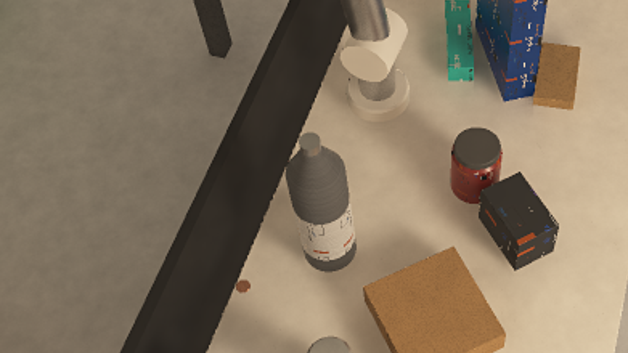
Checking: how far is the box seen at x=556, y=76 from the surface at x=209, y=185? Roughly is fine. Say it as you would aloud.
Answer: Sixty-six centimetres.
Roughly how far is the surface at x=365, y=178 from the surface at x=517, y=198 in the actual scene? Roughly is fine. Say it as you would aloud.
Answer: Twenty-eight centimetres.
Camera distance of the bottle seen at x=322, y=204? Roughly is fine. Say it as you would aloud.
Answer: One hundred thirty-five centimetres.
Pick the nearer of the box seen at x=556, y=76 and the surface at x=179, y=90.
Answer: The box seen at x=556, y=76.
Determine whether the surface at x=209, y=185 is positioned at a distance of less than 270 centimetres from the camera. True or false?
Answer: True.
